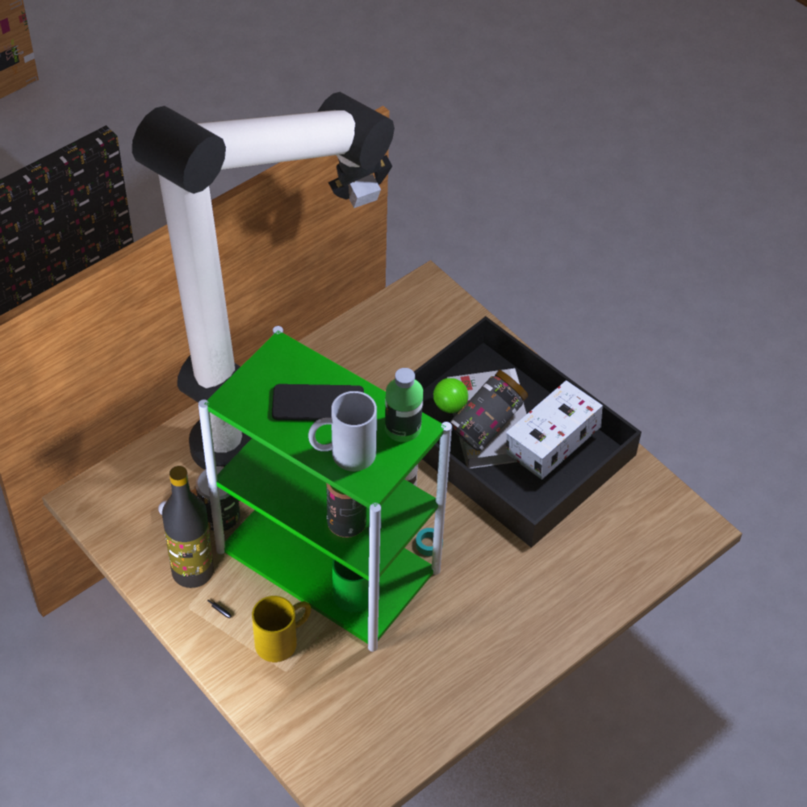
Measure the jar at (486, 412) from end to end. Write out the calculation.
Actual size ≈ 14.5 cm
Edges: (462, 439), (515, 381)
Size in pixels = √((515 − 462)² + (439 − 381)²) = 79 px
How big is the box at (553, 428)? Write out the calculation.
Actual size ≈ 18.2 cm
Edges: (517, 461), (589, 397)
Size in pixels = √((589 − 517)² + (461 − 397)²) = 96 px
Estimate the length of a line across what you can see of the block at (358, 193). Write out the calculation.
Actual size ≈ 6.0 cm
Edges: (348, 198), (378, 185)
Size in pixels = √((378 − 348)² + (198 − 185)²) = 33 px
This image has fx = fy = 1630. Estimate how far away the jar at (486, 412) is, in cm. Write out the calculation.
Distance from the camera = focal length × actual size ÷ size in pixels = 1630 × 14.5 ÷ 79 = 299.2 cm
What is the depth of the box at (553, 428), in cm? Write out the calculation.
Distance from the camera = focal length × actual size ÷ size in pixels = 1630 × 18.2 ÷ 96 = 309.0 cm
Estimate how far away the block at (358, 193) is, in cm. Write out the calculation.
Distance from the camera = focal length × actual size ÷ size in pixels = 1630 × 6.0 ÷ 33 = 296.4 cm
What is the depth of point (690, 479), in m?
3.864
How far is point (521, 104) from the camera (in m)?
4.658
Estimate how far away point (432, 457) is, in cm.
306.6
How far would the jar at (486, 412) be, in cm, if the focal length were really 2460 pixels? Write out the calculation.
Distance from the camera = focal length × actual size ÷ size in pixels = 2460 × 14.5 ÷ 79 = 451.5 cm
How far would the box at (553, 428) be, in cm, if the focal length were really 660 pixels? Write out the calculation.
Distance from the camera = focal length × actual size ÷ size in pixels = 660 × 18.2 ÷ 96 = 125.1 cm
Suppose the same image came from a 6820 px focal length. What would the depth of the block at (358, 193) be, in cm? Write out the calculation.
Distance from the camera = focal length × actual size ÷ size in pixels = 6820 × 6.0 ÷ 33 = 1240.0 cm
